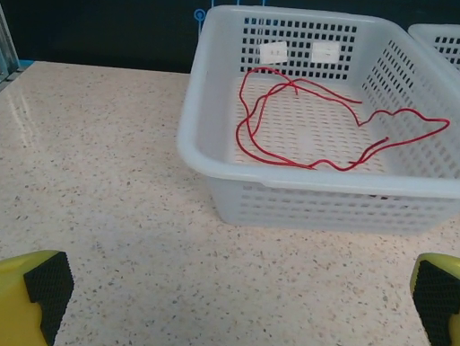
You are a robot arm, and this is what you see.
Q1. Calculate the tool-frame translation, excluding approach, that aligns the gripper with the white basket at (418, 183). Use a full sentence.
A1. The in-plane displacement from the gripper axis to the white basket at (418, 183) amounts to 11.9 cm to the right and 5.7 cm down.

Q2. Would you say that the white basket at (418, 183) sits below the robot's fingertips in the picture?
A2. No.

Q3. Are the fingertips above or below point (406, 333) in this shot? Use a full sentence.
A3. In the shot, the fingertips are above point (406, 333).

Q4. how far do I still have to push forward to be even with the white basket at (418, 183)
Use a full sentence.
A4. In the gripper's forward direction, the gap from the tips to the white basket at (418, 183) measures 12.9 cm.

